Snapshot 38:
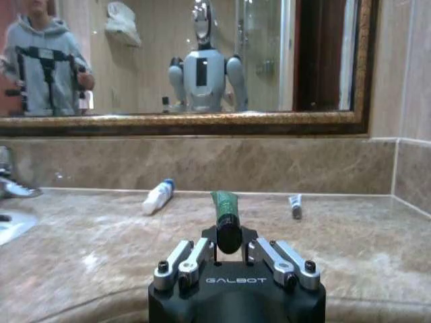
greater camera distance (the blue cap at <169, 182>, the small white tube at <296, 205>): blue cap
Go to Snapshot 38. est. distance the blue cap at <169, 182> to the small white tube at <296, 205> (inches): 13.4
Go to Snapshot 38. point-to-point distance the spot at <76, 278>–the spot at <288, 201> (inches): 19.2
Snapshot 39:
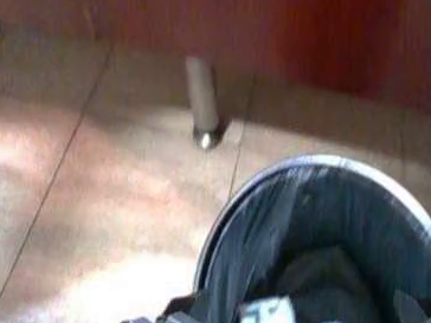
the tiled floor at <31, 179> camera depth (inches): 29.5
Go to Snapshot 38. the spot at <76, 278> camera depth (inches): 12.9
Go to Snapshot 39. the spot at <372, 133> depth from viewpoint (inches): 28.6
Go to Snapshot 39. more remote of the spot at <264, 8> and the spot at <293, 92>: spot at <293, 92>
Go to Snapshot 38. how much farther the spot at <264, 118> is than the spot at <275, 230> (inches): 6.5
